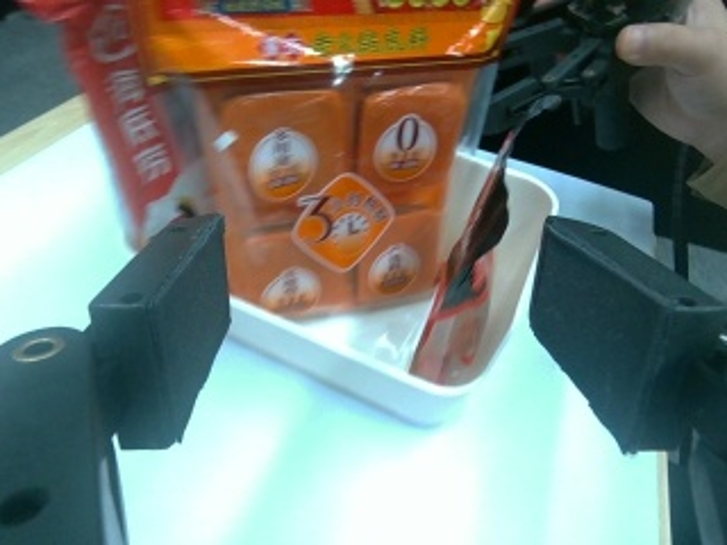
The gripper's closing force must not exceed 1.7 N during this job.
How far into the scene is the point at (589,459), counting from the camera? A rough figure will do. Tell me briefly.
About 28 centimeters from the camera.

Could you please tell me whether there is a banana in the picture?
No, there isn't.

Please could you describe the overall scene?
Dark gripper jaws frame a pale work surface holding a white tub with rounded corners. Colourful packaging, including a large orange packet, is in or near the tub. Part of a person's hand and some dark equipment can be seen in the background.

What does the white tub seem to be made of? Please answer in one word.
Plastic

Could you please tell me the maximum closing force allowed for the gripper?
1.7 N

